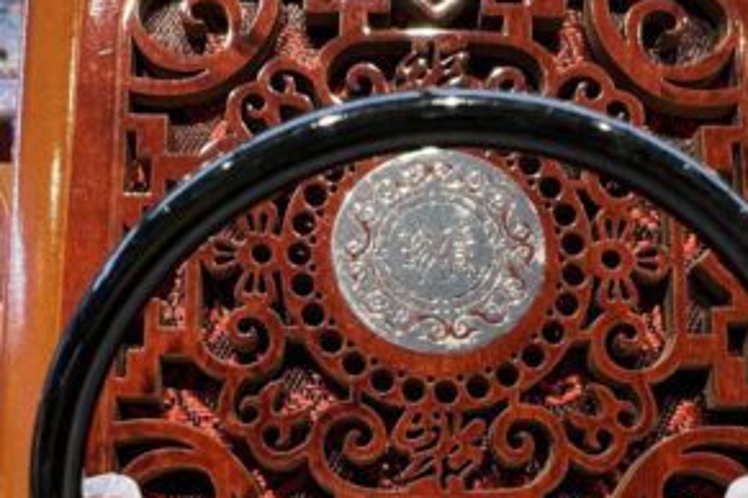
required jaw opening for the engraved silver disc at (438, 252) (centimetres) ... 2.4
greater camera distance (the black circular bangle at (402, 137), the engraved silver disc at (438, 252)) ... engraved silver disc
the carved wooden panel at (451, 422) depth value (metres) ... 0.212
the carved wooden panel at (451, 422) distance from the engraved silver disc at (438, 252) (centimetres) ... 1.9
